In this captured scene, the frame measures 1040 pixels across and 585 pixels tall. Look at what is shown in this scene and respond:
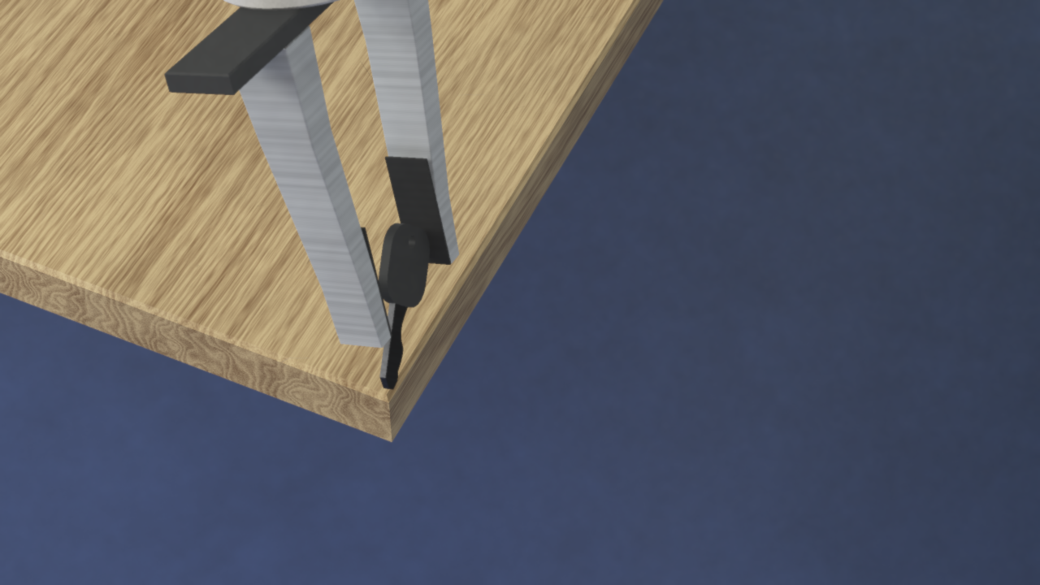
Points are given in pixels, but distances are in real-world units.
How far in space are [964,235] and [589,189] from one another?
0.990 feet

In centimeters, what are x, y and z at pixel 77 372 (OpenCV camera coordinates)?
(-33.6, 6.1, 170.9)

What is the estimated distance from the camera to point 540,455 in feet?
5.443

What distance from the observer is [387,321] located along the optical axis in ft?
2.149

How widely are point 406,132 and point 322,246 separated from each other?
0.178 feet

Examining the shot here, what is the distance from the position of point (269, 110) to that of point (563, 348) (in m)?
1.125

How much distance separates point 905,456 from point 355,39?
31.43 inches

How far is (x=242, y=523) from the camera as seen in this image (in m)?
1.621

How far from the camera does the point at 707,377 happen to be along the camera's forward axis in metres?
1.705

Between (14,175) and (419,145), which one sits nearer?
(419,145)

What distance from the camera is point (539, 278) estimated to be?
1.768 metres

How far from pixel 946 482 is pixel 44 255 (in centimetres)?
90.8

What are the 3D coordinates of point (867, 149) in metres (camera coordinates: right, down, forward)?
(0.286, -0.117, 1.856)

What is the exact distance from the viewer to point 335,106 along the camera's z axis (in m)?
0.955

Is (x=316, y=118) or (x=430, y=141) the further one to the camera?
(x=430, y=141)

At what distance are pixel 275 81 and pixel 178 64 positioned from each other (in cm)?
3.0

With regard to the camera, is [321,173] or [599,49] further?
[599,49]

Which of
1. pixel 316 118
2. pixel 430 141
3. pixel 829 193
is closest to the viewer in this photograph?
pixel 316 118

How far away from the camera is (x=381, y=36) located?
659 millimetres

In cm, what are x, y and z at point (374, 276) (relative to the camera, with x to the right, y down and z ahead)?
(-4.2, -0.5, 64.6)

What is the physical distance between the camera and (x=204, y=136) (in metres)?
0.944

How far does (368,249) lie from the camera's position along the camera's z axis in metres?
0.642

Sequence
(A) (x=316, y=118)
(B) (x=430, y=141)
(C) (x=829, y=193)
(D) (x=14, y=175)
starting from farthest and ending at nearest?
(C) (x=829, y=193) > (D) (x=14, y=175) > (B) (x=430, y=141) > (A) (x=316, y=118)
